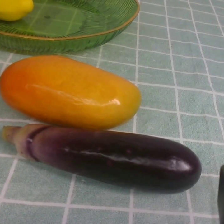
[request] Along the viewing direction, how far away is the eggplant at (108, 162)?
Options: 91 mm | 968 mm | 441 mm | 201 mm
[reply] 201 mm
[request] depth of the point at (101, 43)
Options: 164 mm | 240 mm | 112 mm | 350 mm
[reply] 350 mm
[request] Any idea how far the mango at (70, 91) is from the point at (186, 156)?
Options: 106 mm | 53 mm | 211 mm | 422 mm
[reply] 106 mm
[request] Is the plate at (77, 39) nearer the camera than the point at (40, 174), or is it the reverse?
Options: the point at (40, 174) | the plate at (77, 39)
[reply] the point at (40, 174)
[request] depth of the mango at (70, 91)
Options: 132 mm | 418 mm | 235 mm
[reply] 235 mm
